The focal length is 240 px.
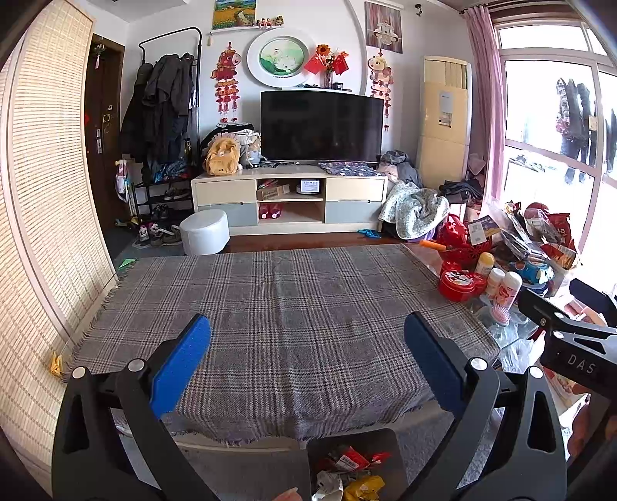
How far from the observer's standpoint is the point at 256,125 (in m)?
1.867

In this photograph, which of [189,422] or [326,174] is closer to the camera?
[189,422]

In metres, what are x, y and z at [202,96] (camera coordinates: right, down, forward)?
(-0.950, -1.355, 1.649)

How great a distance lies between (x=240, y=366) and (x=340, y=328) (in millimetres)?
214

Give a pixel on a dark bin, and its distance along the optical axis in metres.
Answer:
(389,443), 0.352 metres

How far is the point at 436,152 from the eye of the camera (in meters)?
1.750

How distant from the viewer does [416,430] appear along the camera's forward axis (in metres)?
0.526

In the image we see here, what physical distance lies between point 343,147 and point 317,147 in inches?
9.13

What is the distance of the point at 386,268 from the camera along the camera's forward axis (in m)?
0.682

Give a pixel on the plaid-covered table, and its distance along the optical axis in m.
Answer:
(277,308), 0.521 m

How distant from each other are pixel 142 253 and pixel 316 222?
138.1cm

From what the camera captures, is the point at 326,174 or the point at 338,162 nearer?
the point at 326,174

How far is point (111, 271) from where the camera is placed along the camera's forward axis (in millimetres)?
785

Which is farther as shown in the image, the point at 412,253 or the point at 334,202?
the point at 334,202

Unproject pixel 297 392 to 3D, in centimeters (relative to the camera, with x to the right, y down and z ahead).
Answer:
(-1.8, 23.3, 33.7)

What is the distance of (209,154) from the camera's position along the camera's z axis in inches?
60.35

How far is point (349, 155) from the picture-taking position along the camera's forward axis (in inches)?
77.48

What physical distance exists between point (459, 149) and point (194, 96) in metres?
2.319

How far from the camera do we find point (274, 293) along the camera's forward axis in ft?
1.871
